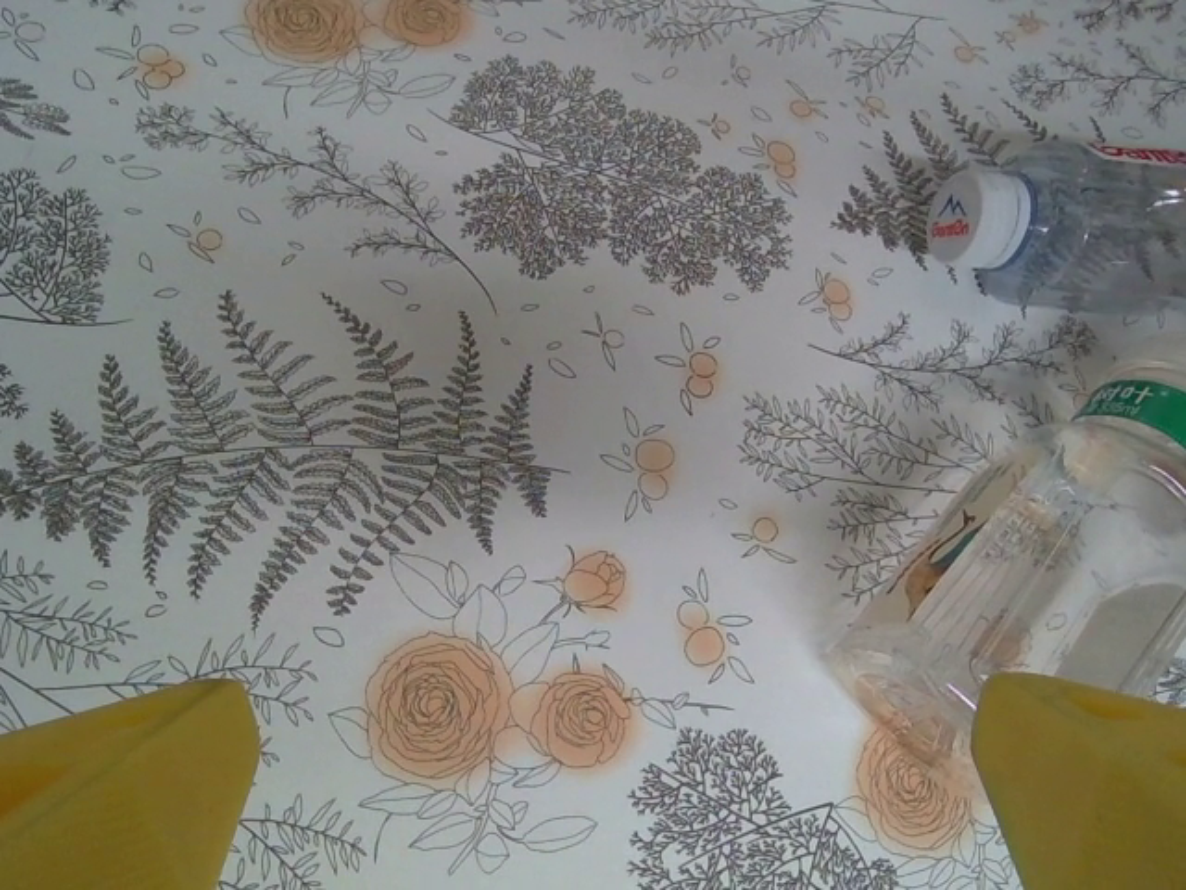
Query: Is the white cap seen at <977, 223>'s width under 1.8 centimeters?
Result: No
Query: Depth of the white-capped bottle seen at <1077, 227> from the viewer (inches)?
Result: 9.1 inches
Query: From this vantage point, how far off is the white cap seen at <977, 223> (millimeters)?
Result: 235 millimeters
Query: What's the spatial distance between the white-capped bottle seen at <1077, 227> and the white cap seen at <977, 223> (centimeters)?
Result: 3.1 centimeters
